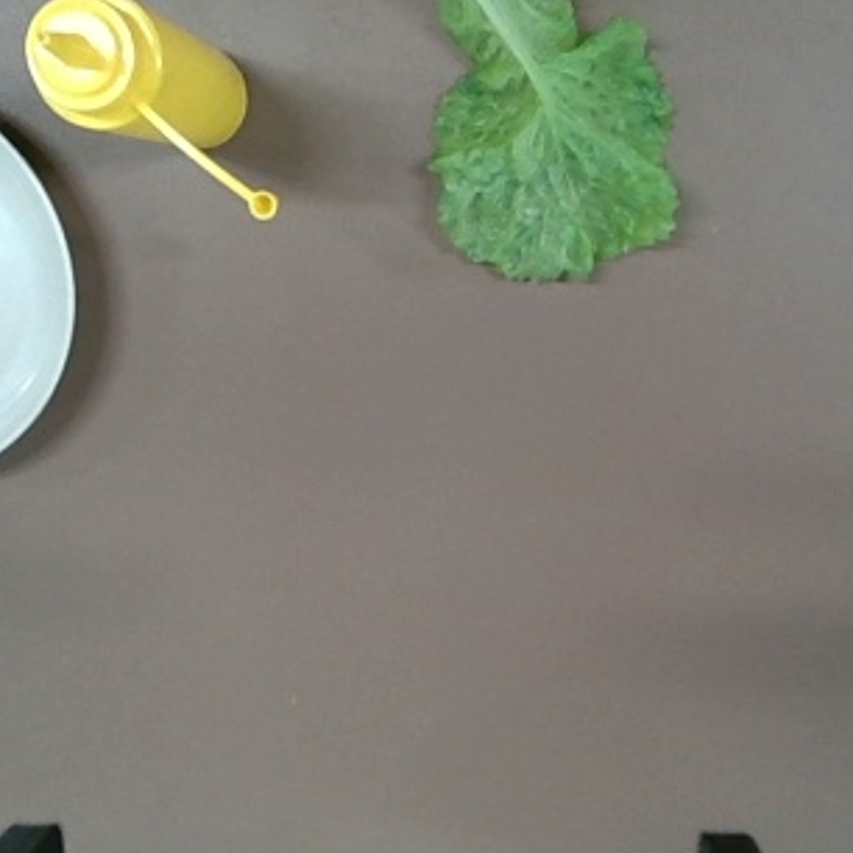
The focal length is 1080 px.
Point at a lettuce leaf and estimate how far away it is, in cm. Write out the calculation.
Pixel: (556, 124)
Endpoints: (442, 102), (661, 84)
Size in pixels = √((661 − 442)² + (102 − 84)²) = 220 px
True size ≈ 10.1 cm
Distance from the camera = focal length × true size ÷ size in pixels = 1080 × 10.1 ÷ 220 = 49.6 cm
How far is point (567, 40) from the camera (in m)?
0.48
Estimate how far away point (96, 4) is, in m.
0.36
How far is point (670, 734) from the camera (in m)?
0.57
